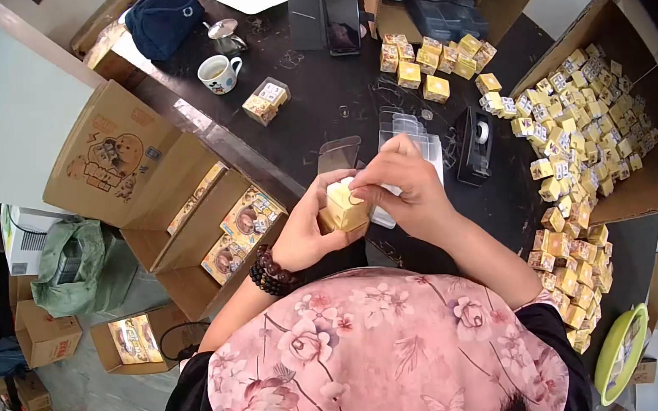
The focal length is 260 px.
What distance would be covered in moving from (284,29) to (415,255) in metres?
0.670

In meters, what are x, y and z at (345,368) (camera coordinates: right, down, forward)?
(0.015, 0.132, 0.181)

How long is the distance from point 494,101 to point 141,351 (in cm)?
145.7

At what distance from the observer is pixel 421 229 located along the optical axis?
0.249m

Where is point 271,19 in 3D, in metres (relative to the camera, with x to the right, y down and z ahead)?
(-0.147, -0.520, 0.566)

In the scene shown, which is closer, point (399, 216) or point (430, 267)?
point (399, 216)

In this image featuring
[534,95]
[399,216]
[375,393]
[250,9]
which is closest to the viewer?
[375,393]

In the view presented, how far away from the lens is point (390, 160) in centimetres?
24.6

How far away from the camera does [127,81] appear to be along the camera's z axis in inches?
51.50

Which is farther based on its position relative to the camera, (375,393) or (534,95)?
(534,95)

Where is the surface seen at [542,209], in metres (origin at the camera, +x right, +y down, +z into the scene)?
(0.516, -0.005, 0.464)

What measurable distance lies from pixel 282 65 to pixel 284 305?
523 mm

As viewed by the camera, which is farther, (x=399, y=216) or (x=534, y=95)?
(x=534, y=95)

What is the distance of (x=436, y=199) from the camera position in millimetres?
239

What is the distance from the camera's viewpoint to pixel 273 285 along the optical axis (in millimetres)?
301

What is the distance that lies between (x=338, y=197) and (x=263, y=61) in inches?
17.72

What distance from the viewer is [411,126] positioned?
1.550 feet

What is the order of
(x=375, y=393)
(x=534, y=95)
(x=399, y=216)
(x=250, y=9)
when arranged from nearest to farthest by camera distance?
(x=375, y=393)
(x=399, y=216)
(x=534, y=95)
(x=250, y=9)

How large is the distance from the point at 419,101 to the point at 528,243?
0.402m

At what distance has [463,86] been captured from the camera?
1.695ft

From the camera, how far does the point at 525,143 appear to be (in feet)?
1.617

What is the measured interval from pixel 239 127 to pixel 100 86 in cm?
69.4

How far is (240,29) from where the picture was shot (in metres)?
0.570
